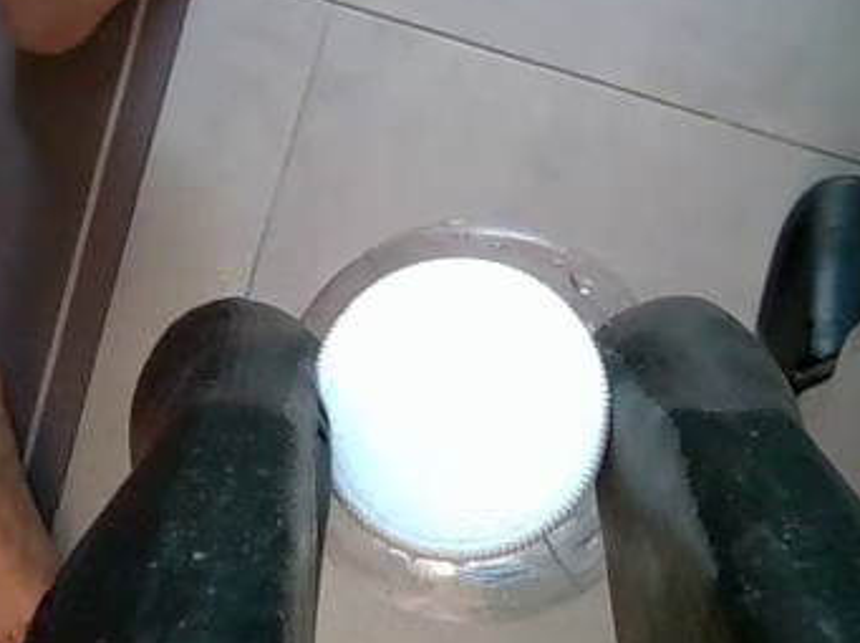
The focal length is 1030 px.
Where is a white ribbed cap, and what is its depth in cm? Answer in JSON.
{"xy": [460, 376], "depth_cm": 9.1}
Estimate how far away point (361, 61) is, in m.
0.632
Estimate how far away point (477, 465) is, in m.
0.093
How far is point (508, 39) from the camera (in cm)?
62.2
